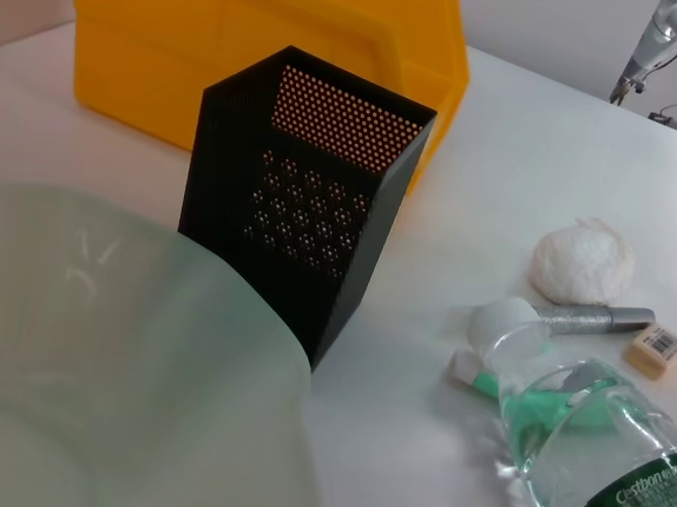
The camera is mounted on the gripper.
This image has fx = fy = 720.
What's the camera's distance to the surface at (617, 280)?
approx. 0.39 m
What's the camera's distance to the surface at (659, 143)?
approx. 0.65 m
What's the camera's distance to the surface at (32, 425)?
approx. 0.26 m
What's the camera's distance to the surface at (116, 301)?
approx. 0.27 m
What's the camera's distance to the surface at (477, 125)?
approx. 0.58 m
